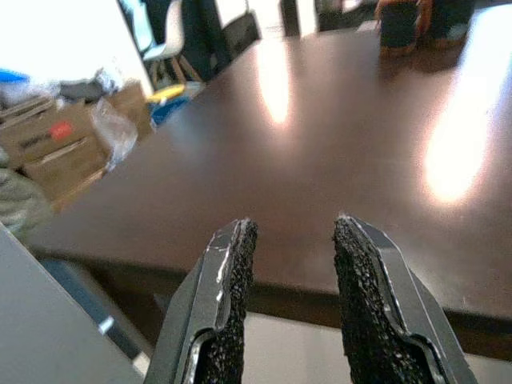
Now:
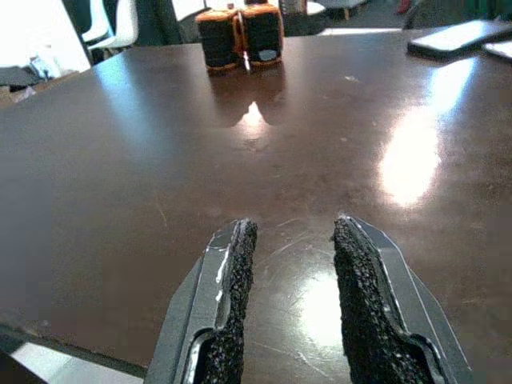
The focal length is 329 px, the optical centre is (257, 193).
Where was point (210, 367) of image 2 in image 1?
on the gripper
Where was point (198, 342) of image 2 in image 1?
on the gripper
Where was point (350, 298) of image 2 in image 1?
on the gripper
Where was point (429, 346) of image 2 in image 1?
on the gripper
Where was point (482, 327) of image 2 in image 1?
out of view
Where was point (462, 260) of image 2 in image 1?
out of view
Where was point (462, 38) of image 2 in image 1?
out of view
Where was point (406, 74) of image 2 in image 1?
out of view
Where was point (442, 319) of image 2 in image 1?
on the gripper
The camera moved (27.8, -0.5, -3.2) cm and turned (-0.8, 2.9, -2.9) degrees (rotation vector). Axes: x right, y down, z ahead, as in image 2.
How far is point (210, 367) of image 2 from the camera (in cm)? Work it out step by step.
Match in image 1: it moves with the camera, so can't triangulate
Estimated depth ≈ 6.4 cm
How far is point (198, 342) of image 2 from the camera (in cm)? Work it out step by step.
Match in image 1: it moves with the camera, so can't triangulate
Estimated depth ≈ 6.6 cm
